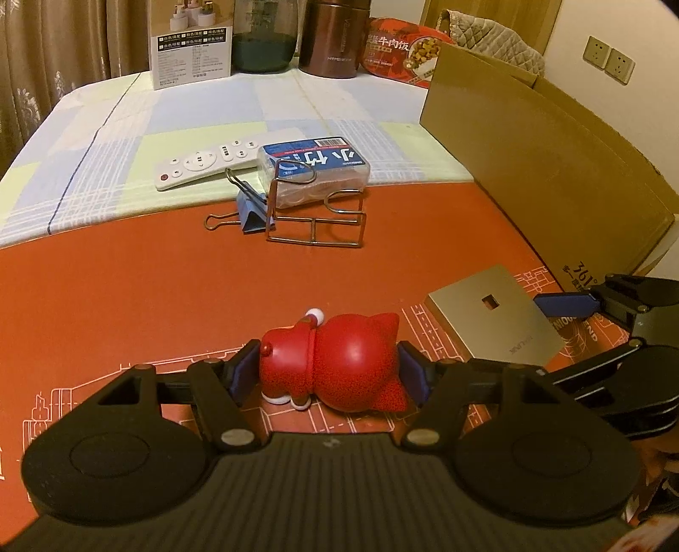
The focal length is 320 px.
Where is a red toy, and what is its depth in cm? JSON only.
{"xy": [345, 361], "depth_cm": 12.2}
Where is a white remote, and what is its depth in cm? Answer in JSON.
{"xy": [234, 154], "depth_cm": 25.9}
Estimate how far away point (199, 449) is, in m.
0.05
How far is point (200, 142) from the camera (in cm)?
29.4
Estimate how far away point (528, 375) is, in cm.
8.1
